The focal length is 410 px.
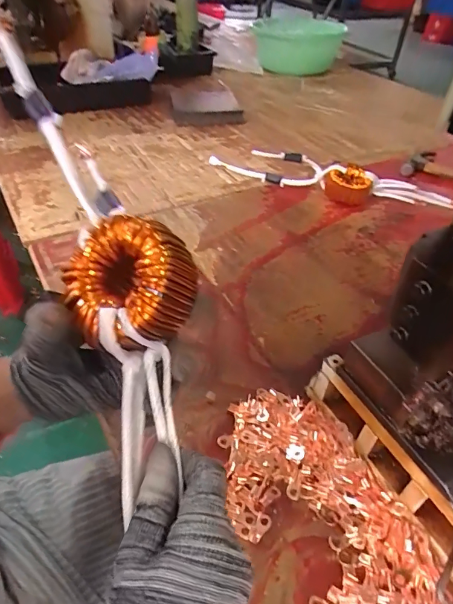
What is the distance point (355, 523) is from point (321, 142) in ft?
2.79

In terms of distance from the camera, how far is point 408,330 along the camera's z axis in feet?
0.95

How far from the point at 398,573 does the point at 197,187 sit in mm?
647

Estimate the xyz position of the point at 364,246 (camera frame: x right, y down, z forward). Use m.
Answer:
(0.212, -0.084, 0.649)

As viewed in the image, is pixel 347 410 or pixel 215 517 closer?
pixel 215 517

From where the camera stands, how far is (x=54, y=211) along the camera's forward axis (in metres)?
0.69

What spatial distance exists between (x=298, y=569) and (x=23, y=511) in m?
0.29

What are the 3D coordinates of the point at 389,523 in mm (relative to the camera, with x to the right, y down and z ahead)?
(135, 184, 335)

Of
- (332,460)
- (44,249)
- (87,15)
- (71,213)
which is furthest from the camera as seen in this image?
(87,15)

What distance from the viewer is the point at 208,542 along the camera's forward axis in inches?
7.39

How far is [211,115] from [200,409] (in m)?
0.84

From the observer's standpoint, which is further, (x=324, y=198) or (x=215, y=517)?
(x=324, y=198)

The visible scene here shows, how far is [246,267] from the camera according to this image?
1.964 feet

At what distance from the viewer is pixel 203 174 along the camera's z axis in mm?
807

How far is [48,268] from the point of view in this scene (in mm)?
565

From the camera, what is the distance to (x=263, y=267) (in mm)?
600

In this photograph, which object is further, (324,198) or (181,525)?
(324,198)

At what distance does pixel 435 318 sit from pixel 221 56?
140.5 cm

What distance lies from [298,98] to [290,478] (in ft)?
3.77

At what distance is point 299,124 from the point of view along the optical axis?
3.321ft

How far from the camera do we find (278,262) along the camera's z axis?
60.7cm

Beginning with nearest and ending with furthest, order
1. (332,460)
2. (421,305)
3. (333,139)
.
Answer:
(421,305) → (332,460) → (333,139)

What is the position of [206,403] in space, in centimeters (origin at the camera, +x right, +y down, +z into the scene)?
(-2.0, 10.4, 41.7)
